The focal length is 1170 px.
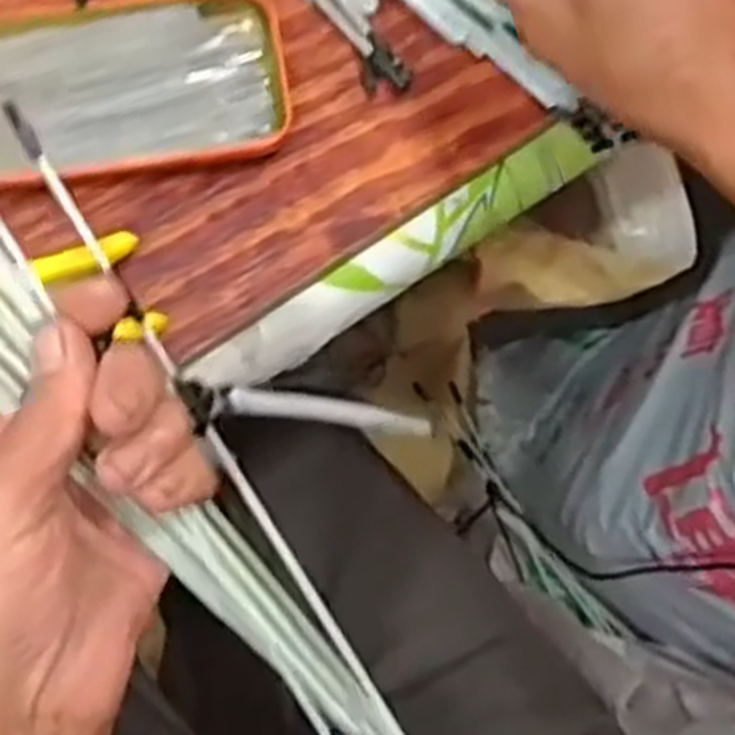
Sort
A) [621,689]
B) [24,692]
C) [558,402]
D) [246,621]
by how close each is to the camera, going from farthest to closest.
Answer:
[558,402] > [621,689] > [246,621] > [24,692]

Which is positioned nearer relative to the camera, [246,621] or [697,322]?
[246,621]

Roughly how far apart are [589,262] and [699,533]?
0.206 metres

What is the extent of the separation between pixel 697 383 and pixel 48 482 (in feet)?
2.065

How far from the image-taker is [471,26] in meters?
0.518

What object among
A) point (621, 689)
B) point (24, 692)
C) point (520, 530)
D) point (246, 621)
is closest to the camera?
point (24, 692)

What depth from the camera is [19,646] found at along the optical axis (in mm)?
316

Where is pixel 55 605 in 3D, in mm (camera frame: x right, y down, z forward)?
(-87, 66, 320)

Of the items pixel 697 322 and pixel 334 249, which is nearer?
pixel 334 249

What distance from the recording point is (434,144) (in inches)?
20.60

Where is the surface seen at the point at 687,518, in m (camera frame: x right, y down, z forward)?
(0.212, 0.101, 0.807)

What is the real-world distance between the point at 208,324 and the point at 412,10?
0.170 metres

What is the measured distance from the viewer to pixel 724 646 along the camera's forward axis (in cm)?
93.1

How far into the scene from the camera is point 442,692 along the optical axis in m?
0.629

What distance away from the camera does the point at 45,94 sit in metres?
0.483

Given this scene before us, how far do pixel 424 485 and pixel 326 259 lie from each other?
1.993 ft

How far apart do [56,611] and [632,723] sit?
0.625 m

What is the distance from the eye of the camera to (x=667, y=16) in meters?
0.384

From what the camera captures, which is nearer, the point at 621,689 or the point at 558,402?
the point at 621,689

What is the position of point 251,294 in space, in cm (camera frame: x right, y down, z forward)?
(-4.9, -3.1, 48.4)

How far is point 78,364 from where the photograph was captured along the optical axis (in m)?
0.336

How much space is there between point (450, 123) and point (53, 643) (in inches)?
11.92

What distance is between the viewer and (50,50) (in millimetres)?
486
